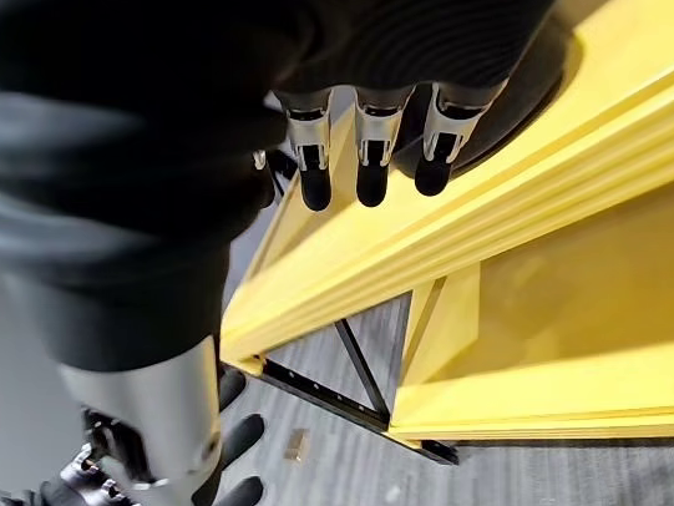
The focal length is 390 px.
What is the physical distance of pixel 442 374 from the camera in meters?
0.700

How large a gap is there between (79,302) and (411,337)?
2.626ft

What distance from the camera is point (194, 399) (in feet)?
0.298

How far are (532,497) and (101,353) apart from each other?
0.810 meters

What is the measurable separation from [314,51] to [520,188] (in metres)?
0.187

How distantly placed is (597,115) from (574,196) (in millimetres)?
43

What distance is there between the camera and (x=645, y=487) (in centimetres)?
55.4

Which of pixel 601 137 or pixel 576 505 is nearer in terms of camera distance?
pixel 601 137

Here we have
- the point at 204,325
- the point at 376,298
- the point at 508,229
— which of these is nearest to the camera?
the point at 204,325

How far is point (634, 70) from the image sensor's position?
192 mm

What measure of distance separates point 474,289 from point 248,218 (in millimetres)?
724

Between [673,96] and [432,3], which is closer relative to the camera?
[432,3]

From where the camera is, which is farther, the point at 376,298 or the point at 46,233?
the point at 376,298

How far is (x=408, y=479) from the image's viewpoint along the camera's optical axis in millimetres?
879

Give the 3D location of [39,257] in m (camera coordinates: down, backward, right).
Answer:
(0.001, -0.052, -0.039)

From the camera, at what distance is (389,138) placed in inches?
6.07

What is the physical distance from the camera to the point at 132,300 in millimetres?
64

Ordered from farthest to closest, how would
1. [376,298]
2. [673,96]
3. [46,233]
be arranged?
[376,298] → [673,96] → [46,233]

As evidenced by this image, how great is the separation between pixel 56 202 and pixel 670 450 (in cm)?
78.3

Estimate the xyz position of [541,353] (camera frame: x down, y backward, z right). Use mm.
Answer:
(144, -560, 293)

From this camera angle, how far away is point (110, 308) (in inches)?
2.48

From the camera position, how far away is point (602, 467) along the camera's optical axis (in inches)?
24.08

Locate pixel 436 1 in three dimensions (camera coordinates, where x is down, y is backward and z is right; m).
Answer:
(-0.043, -0.067, 0.017)
